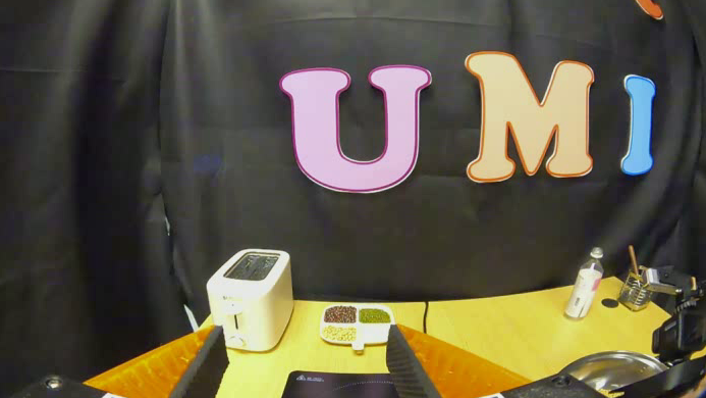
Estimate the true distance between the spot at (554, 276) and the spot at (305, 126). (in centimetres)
My estimate is 74.5 centimetres.
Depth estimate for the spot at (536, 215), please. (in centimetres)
I'd estimate 66.3 centimetres.
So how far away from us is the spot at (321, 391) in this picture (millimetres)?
About 413 millimetres from the camera.
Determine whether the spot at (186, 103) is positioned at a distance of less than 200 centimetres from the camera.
yes
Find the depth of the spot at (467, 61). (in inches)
I'd say 22.5 inches.
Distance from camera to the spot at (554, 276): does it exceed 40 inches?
no
